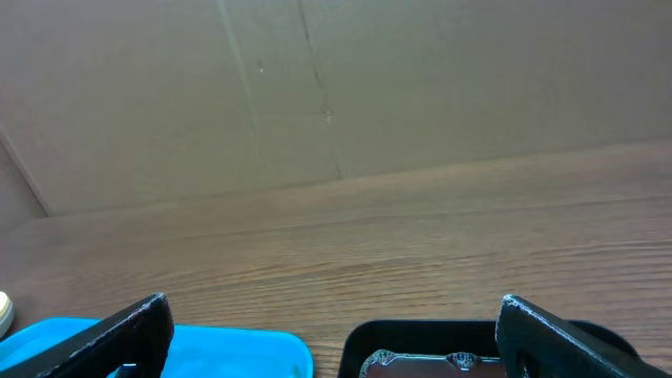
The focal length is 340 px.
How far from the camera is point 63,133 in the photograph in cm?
78.1

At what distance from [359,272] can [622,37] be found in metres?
0.496

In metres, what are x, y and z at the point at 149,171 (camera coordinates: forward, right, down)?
(0.771, -0.418, -0.036)

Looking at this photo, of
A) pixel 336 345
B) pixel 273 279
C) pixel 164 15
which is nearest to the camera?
pixel 336 345

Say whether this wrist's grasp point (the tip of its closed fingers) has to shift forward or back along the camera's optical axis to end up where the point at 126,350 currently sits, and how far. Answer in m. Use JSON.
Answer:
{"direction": "back", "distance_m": 0.020}

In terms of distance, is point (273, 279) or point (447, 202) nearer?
point (273, 279)

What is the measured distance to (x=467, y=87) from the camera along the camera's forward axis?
0.549 m

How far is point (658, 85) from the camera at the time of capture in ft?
1.613

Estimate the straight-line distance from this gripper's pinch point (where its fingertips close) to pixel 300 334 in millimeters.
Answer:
268

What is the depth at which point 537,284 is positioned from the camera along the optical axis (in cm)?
32.4

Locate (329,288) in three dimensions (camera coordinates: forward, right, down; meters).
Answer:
(0.390, -0.004, 0.116)

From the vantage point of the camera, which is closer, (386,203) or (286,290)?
(286,290)

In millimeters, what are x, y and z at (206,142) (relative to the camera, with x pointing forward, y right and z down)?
(703, -262, -93)

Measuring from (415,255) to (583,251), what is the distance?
171 mm

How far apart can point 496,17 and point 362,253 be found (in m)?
0.398

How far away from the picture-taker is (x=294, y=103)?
0.626m

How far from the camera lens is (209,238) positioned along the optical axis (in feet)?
1.866

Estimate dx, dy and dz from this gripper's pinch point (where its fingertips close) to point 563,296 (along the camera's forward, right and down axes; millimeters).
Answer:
(210, 208, 64)

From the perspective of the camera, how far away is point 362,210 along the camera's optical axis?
53.6 cm

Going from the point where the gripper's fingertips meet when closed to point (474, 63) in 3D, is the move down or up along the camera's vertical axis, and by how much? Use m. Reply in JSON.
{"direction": "up", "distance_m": 0.230}

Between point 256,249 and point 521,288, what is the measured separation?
0.345m

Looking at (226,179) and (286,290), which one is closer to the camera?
(286,290)

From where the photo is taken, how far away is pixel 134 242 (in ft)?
2.053

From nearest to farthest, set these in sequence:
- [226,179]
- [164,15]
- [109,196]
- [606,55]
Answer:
[606,55] → [164,15] → [226,179] → [109,196]

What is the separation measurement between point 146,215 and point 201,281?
0.363 metres

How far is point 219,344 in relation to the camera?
1.114 ft

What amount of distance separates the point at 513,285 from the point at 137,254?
1.874 feet
